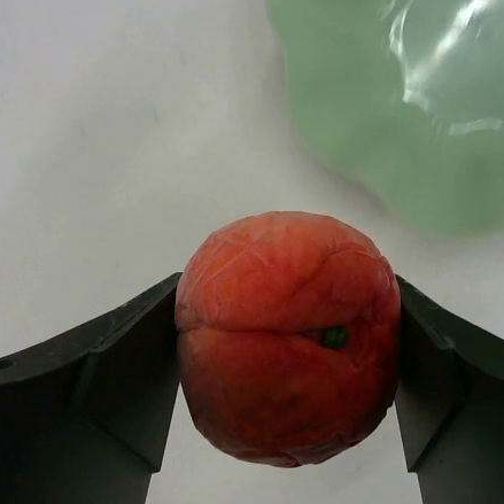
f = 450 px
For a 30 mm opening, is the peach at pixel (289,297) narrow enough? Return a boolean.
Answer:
false
